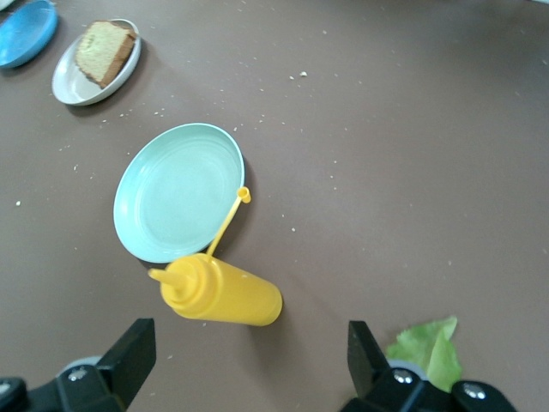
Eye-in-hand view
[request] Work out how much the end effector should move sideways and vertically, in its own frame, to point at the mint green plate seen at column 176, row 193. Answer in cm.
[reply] Left: 12.4 centimetres, then up: 4.5 centimetres
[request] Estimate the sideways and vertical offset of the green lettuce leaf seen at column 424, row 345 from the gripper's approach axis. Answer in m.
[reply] Right: 0.143 metres, then down: 0.078 metres
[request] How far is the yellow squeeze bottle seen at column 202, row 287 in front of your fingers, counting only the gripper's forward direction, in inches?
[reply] 2.5 inches
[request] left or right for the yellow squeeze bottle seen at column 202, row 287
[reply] Left
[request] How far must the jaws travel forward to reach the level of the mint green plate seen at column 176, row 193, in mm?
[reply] 300 millimetres
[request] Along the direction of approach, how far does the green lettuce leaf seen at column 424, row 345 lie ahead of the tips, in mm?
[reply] 120 millimetres
